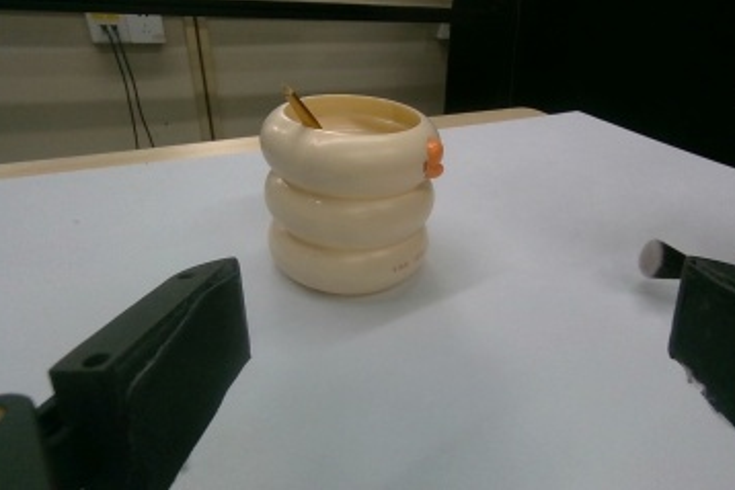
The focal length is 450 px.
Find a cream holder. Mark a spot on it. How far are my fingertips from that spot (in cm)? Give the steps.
Where the fingertips would meet: at (451, 273), depth ~ 11.4 cm
Cream holder: at (354, 169), depth ~ 22.1 cm
Forward = object depth - fingertip depth = 22.1 - 11.4 = 10.7 cm
Right of the fingertips ~ -3.9 cm
Down from the fingertips ~ -4.5 cm
Straight-line distance = sqrt(forward**2 + right**2 + down**2) = sqrt(10.7**2 + (-3.9)**2 + (-4.5)**2) = 12.2 cm
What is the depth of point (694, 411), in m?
0.221
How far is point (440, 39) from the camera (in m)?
1.855
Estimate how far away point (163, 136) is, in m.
1.371
